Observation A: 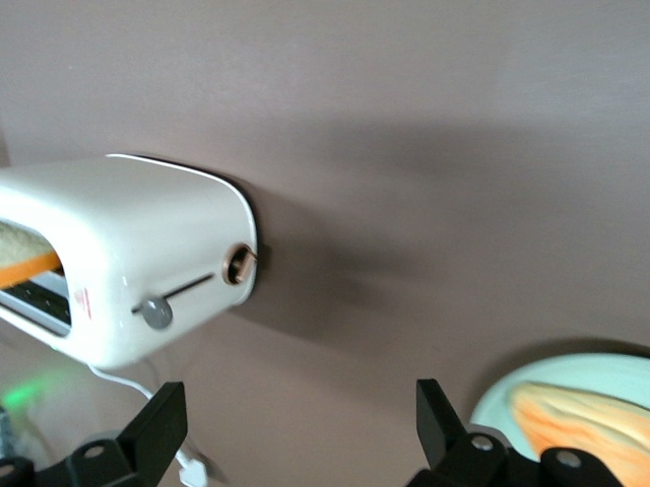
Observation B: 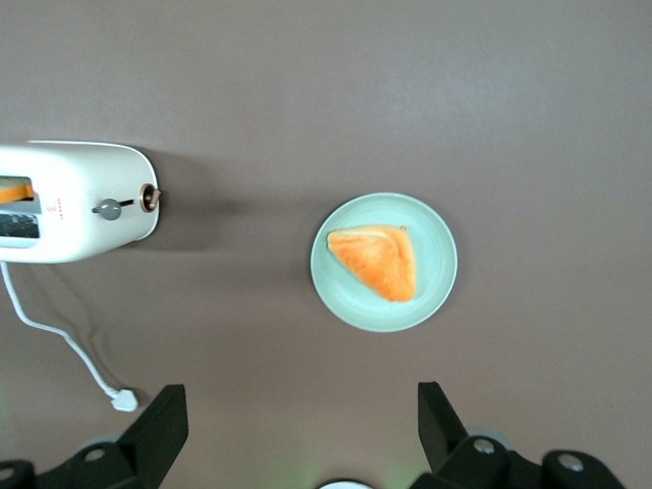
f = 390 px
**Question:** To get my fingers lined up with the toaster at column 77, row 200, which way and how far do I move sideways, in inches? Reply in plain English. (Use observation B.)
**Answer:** About 10.3 inches left.

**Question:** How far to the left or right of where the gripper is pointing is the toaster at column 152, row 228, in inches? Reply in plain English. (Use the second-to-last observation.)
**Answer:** Probably 4.6 inches left.

